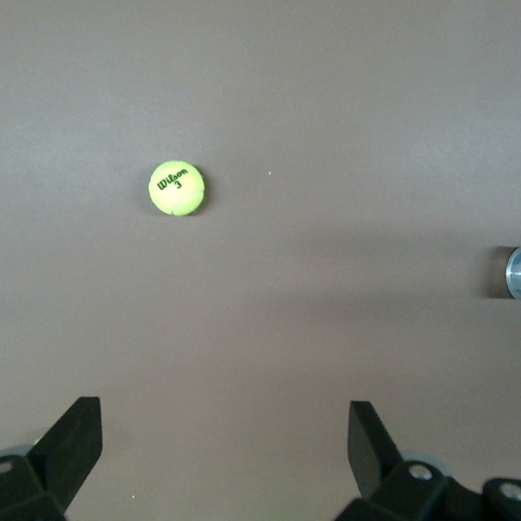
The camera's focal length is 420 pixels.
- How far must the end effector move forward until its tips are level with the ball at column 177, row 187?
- about 36.1 cm
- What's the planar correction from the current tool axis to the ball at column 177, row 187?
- left by 8.1 cm / up by 12.6 cm
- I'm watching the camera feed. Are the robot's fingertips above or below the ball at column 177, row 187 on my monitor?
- below
